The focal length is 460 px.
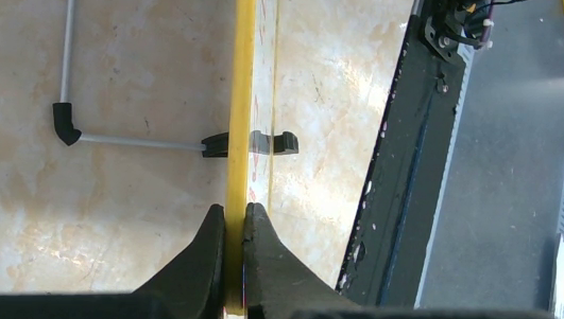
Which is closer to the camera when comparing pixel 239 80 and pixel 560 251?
pixel 239 80

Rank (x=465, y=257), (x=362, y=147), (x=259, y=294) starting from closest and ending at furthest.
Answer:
1. (x=259, y=294)
2. (x=362, y=147)
3. (x=465, y=257)

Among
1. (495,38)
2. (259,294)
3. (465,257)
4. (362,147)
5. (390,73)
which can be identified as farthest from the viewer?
(495,38)

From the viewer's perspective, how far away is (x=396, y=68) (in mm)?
504

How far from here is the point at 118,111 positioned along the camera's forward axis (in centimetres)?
28.8

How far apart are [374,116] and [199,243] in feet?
1.283

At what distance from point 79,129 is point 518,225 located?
0.633 meters

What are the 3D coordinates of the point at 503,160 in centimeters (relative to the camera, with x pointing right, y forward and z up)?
(30.4, 66.3, -0.1)

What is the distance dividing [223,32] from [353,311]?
1.100ft

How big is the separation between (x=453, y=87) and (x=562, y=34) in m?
0.399

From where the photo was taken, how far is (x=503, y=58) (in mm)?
673

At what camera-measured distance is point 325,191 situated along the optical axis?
0.421 meters

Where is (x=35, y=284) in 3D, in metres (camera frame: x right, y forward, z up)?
(-0.142, 0.251, -0.072)

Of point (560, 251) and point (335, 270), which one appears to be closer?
point (335, 270)

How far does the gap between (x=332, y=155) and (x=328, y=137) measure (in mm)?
17

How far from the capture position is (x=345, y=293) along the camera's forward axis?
436 mm

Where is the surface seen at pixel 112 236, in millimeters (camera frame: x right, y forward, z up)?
(-108, 283, -49)

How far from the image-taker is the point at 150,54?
0.304 meters

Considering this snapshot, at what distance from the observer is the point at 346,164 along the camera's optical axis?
442 millimetres

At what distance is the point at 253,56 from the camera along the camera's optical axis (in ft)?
0.448

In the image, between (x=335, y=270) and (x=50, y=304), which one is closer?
(x=50, y=304)

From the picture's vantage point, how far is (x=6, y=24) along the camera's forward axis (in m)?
0.244

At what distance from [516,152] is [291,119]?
0.440m
